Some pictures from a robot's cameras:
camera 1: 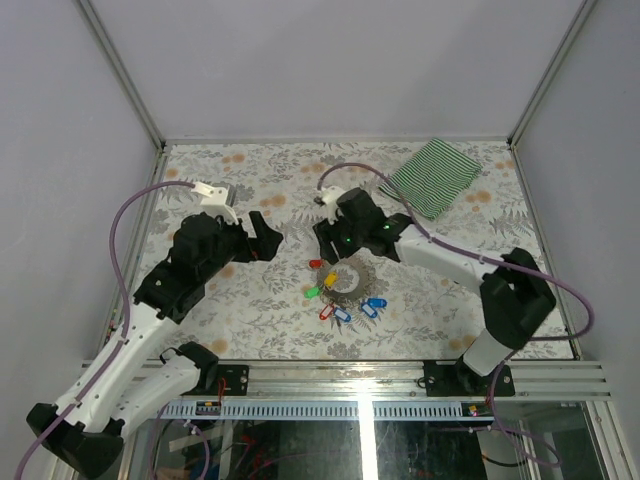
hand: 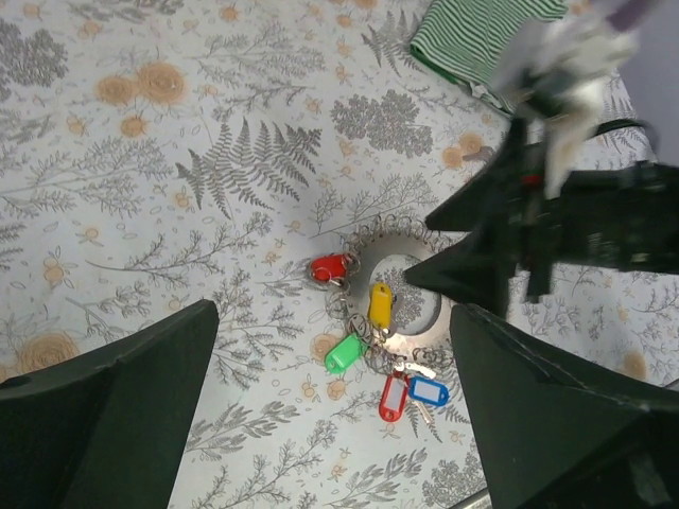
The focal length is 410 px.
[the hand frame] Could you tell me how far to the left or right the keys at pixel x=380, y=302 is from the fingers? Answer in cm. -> Right 4.2 centimetres
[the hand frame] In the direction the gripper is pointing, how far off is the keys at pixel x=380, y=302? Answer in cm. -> 14.7 centimetres
